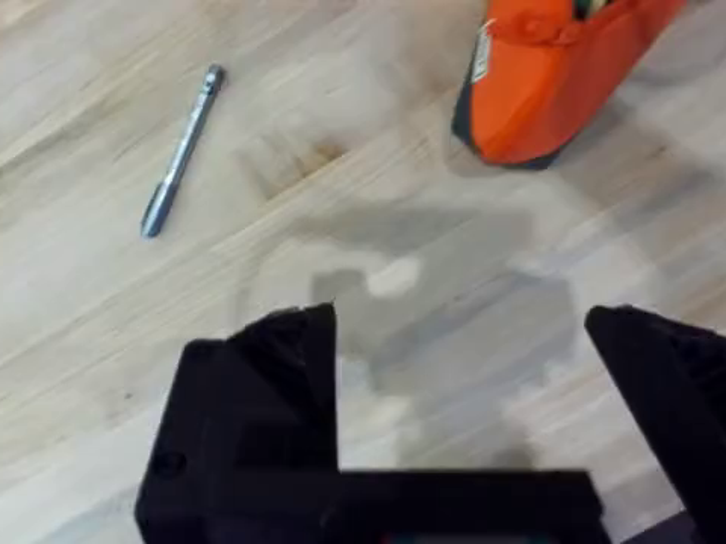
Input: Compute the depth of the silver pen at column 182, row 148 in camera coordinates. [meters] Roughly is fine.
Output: 0.42 metres
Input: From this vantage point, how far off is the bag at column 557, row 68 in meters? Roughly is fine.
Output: 0.33 metres
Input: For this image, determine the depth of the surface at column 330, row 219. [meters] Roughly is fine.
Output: 0.42 metres
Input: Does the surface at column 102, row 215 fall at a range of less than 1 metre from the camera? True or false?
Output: true
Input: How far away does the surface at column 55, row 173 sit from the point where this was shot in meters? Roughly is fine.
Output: 0.43 metres
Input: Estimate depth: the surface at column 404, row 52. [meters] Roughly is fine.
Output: 0.42 metres
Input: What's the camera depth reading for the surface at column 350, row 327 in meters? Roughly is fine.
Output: 0.42 metres
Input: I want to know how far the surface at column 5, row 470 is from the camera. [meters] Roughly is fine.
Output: 0.44 metres
